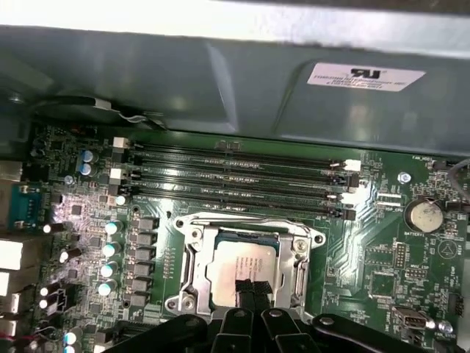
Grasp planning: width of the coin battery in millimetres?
24
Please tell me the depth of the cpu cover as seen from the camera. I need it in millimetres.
193
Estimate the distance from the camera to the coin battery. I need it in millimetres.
184
